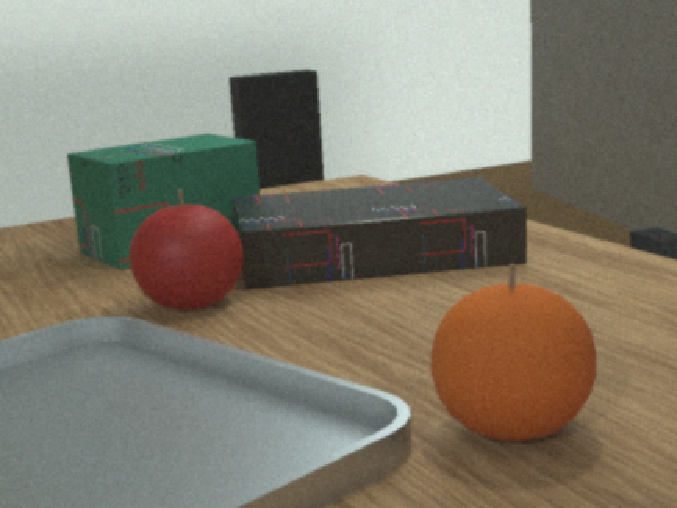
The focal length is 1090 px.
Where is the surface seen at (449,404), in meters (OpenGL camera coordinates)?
(0.045, -0.061, -0.439)

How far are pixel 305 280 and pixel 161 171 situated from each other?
0.14m

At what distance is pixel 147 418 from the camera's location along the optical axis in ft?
1.61

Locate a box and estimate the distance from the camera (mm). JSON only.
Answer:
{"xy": [377, 232], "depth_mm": 699}

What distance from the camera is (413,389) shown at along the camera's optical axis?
1.680ft

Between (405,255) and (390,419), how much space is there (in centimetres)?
25.7

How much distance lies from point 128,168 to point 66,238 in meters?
0.15

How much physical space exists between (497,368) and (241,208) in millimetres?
368

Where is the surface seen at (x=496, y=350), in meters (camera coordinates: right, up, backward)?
(0.061, -0.038, -0.420)

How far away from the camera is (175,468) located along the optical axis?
0.44 metres

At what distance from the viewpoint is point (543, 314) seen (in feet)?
1.40

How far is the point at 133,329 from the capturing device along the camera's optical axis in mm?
589

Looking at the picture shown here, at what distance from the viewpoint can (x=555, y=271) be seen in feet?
2.29

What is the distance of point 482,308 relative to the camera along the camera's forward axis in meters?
0.43

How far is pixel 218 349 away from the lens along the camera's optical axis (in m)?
0.54
